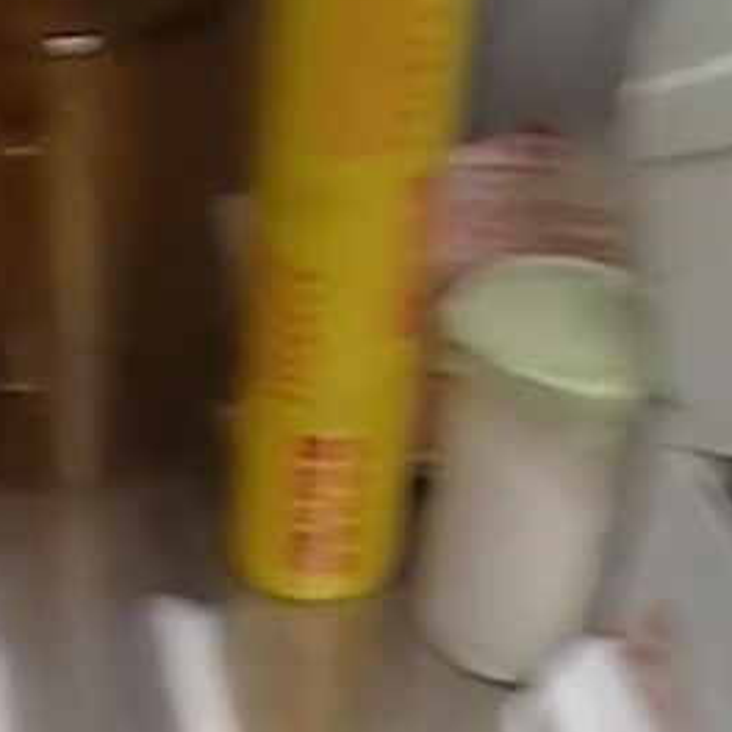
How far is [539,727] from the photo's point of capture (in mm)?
782

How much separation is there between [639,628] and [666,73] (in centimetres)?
25.5

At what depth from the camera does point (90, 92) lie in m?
0.727

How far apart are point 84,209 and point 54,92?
3.09 inches

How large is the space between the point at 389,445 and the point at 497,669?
0.123m

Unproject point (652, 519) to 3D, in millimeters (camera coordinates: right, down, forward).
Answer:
(122, 65, 696)

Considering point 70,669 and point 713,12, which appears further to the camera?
point 70,669

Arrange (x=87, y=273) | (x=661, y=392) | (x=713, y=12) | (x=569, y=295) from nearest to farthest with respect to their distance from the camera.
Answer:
(x=713, y=12) → (x=661, y=392) → (x=569, y=295) → (x=87, y=273)

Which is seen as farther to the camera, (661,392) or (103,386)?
(103,386)

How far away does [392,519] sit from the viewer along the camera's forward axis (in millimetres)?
816

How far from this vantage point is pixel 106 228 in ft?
2.611

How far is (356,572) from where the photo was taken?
82.9cm

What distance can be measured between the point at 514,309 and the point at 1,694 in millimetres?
310

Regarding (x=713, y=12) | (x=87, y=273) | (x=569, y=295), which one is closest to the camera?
(x=713, y=12)

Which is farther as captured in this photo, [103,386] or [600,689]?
[103,386]

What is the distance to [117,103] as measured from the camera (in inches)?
28.91

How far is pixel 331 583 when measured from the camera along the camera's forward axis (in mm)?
833

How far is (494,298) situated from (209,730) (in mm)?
247

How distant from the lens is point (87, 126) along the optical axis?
73.4cm

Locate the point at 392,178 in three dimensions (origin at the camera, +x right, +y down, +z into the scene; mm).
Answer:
(11, -80, 683)

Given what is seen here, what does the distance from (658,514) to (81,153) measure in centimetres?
30.9

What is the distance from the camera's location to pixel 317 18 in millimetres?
634

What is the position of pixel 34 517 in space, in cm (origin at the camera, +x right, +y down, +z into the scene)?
(-18.1, 8.2, 87.7)
